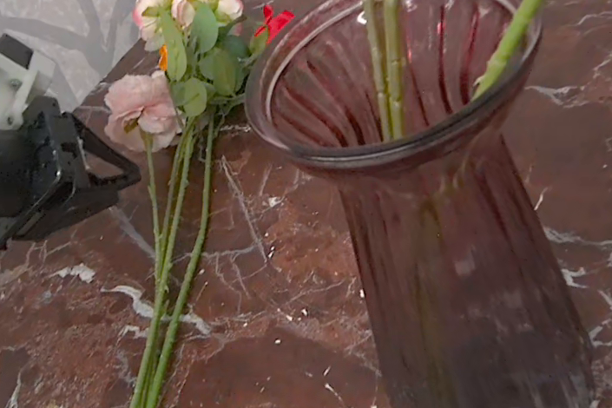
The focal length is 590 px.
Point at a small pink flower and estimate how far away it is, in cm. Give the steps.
Pixel: (141, 98)
Edge pixels: (109, 116), (176, 109)
Span in pixels = √((176 - 109)² + (116 - 109)²) = 67 px
Physical span ≈ 6.2 cm
Distance = focal length · physical span / span in pixels = 590 · 6.2 / 67 = 54.6 cm
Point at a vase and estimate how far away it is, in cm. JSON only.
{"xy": [436, 181], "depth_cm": 17.7}
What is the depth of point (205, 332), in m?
0.423
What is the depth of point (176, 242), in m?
0.501
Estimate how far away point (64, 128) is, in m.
0.409
